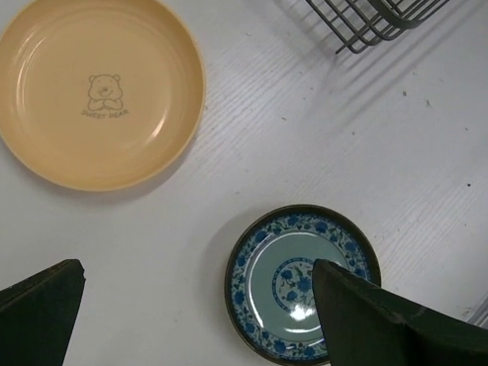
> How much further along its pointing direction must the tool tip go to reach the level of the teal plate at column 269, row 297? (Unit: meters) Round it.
0.10
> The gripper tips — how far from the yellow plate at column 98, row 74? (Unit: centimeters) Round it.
30
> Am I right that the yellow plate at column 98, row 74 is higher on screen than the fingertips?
yes
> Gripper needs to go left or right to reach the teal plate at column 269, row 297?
right
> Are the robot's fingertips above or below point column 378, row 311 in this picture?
above
